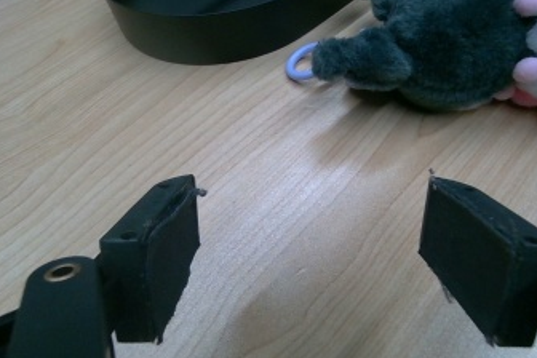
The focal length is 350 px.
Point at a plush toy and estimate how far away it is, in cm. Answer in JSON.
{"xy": [445, 51], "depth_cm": 13.8}
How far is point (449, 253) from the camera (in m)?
0.083
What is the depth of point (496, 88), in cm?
14.4
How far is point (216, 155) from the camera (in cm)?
16.4
